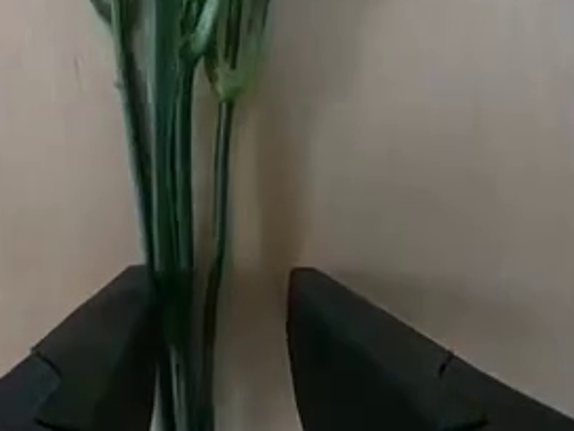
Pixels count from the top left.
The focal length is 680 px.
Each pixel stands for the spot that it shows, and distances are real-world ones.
the point at (419, 131) / the point at (289, 114) distance: 0.02 m
measured depth of the point at (497, 13): 0.12 m
measured depth of the point at (333, 158): 0.12 m
depth reading for the point at (371, 268): 0.12 m
viewer distance to the point at (419, 131): 0.12 m
distance from the point at (371, 268) to the point at (85, 144): 0.05 m
lens-to-point at (289, 114) distance: 0.12 m
